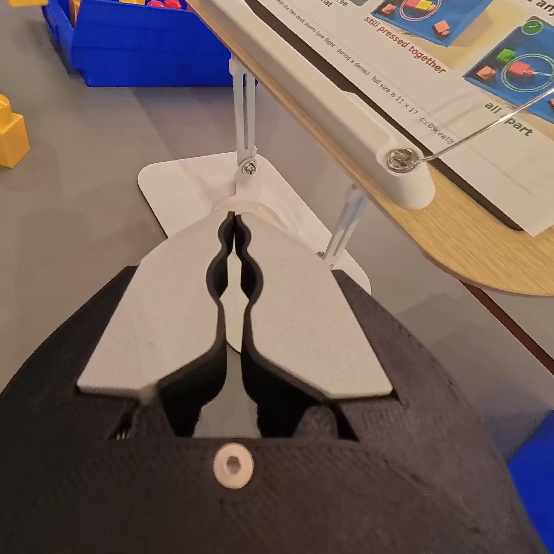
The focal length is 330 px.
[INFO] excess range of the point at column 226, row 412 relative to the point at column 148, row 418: 17 cm
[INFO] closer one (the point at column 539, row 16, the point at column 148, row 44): the point at column 539, row 16
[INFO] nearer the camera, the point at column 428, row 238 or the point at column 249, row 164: the point at column 428, row 238
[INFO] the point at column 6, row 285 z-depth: 21 cm
